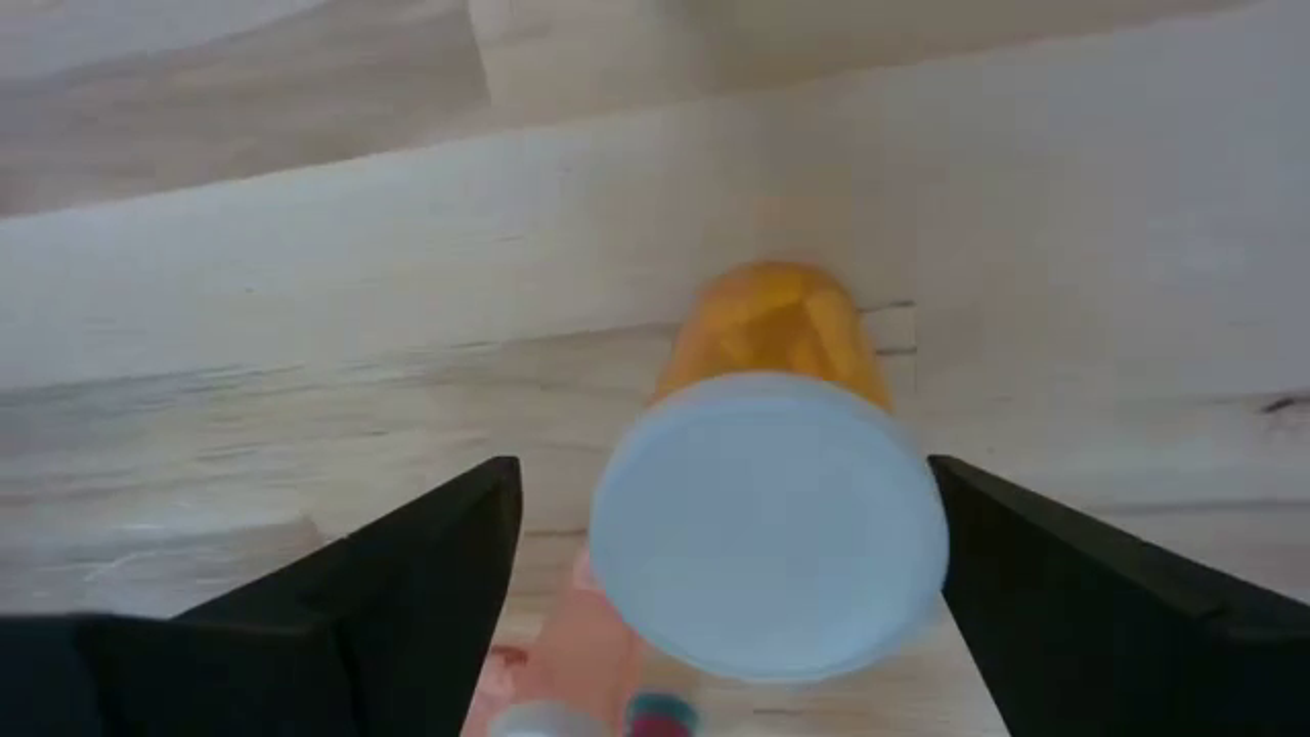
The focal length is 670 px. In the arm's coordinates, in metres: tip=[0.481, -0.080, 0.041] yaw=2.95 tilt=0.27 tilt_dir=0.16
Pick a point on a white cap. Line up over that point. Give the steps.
White cap: at (768, 521)
Going straight down, the gripper lands at: (727, 485)
Offset right in the picture ≈ 0.009 m
Offset up in the picture ≈ 0.015 m (measured parallel to the ground, though from here the point appears below the landing spot)
Picture right, in the arm's axes = (cos(yaw), sin(yaw)) = (cos(2.95), sin(2.95)) = (-0.982, 0.190)
Picture up, in the arm's axes = (-sin(yaw), cos(yaw)) = (-0.190, -0.982)
Move = offset right * picture right + offset up * picture up = 0.009 * (-0.982, 0.190) + 0.015 * (-0.190, -0.982) = (-0.012, -0.013) m
New position = tip + move = (0.481, -0.080) + (-0.012, -0.013) = (0.469, -0.093) m
Distance to move = sqrt((-0.012)^2 + (-0.013)^2) = 0.018 m
Lined up to begin with (within 0.02 m)? 0.018 < 0.02, so yes
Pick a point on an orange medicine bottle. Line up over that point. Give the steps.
Orange medicine bottle: at (774, 326)
Going straight down, the gripper lands at: (727, 485)
Offset right in the picture ≈ 0.004 m
Offset up in the picture ≈ 0.020 m
Picture right, in the arm's axes = (cos(yaw), sin(yaw)) = (cos(2.95), sin(2.95)) = (-0.982, 0.190)
Picture up, in the arm's axes = (-sin(yaw), cos(yaw)) = (-0.190, -0.982)
Move = offset right * picture right + offset up * picture up = 0.004 * (-0.982, 0.190) + 0.020 * (-0.190, -0.982) = (-0.008, -0.019) m
New position = tip + move = (0.481, -0.080) + (-0.008, -0.019) = (0.473, -0.099) m
Distance to move = sqrt((-0.008)^2 + (-0.019)^2) = 0.021 m
Lined up to begin with (within 0.02 m)? 0.021 >= 0.02, so no
